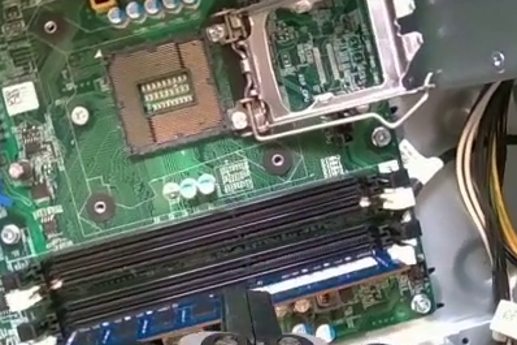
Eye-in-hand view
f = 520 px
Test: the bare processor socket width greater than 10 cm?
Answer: no
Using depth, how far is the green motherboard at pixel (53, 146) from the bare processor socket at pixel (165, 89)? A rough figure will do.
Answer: 5 cm
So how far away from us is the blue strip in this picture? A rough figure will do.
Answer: 19 cm
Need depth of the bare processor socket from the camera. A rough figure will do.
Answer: 21 cm
